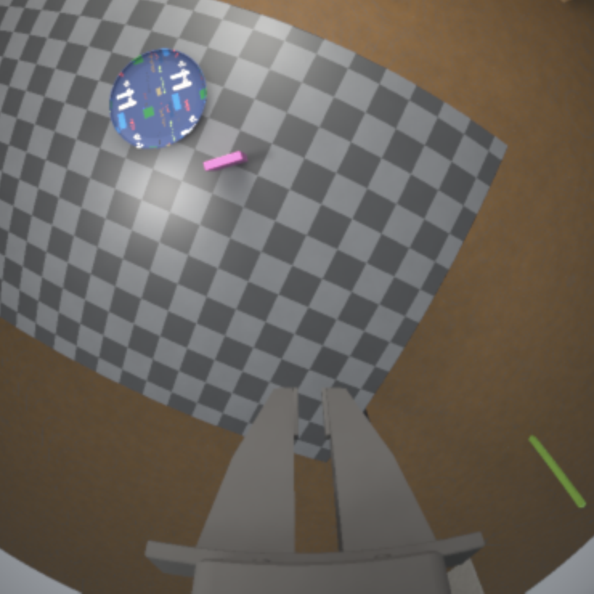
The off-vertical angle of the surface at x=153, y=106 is 90 degrees.
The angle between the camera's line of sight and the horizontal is 71 degrees.
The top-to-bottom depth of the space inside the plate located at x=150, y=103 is 1 cm.
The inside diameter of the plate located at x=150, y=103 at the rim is 15 cm.
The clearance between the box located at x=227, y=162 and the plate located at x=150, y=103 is 6 cm.
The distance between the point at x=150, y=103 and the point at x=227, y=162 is 18 cm.
